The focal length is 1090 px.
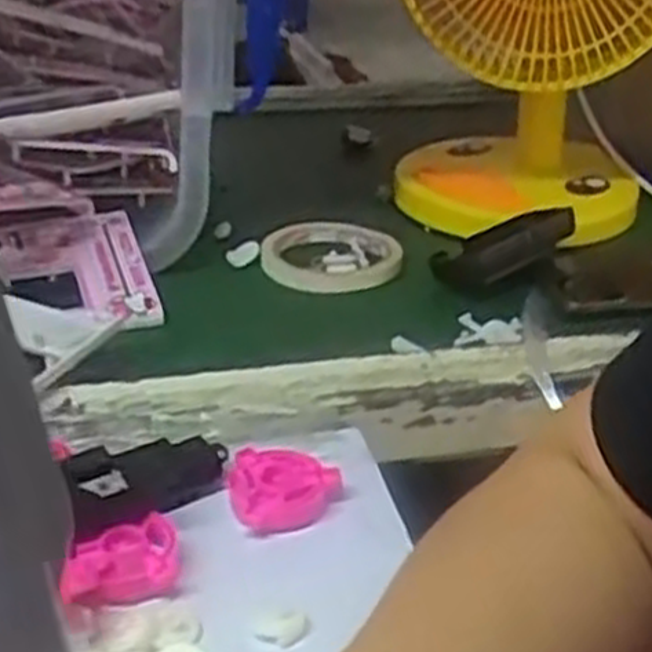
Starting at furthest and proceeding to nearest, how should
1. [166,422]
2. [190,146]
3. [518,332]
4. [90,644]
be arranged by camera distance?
[190,146] > [518,332] > [166,422] > [90,644]

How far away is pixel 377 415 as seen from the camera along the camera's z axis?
0.610m

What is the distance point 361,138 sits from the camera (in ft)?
3.376

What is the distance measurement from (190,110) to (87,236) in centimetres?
11.5

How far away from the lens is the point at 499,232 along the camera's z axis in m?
0.795

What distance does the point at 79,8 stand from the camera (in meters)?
0.812

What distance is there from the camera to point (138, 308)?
699 mm

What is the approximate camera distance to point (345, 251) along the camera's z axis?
79.3 centimetres

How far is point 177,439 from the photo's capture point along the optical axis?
0.571m

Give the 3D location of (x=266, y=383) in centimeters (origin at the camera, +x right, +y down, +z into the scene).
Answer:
(-3.3, 3.3, 61.4)

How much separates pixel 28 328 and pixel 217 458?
0.523 ft

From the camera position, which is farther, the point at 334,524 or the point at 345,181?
the point at 345,181

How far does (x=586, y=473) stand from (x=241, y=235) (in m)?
0.489

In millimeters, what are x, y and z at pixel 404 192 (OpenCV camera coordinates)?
(63, -107, 878)

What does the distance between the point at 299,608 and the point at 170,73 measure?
556 mm

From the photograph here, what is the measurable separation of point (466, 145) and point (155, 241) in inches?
12.32

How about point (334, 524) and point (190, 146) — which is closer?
point (334, 524)

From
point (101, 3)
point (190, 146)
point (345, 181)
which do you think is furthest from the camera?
point (345, 181)

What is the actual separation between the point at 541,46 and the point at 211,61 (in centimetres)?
23.5

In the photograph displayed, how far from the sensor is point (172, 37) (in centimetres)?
88.7

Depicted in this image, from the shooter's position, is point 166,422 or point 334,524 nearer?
point 334,524

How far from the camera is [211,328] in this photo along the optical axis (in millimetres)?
727

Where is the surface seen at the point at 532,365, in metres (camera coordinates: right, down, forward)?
(0.122, 0.024, 0.635)
